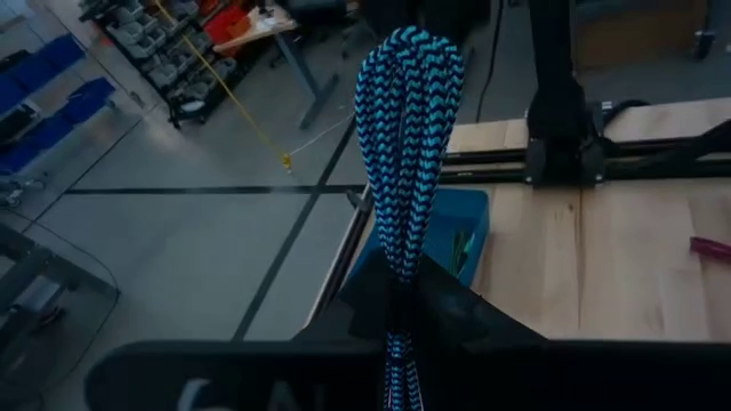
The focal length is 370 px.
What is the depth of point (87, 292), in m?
2.727
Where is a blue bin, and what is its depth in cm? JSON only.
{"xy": [87, 98], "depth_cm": 476.1}
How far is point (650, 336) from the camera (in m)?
0.453
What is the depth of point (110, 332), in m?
2.320
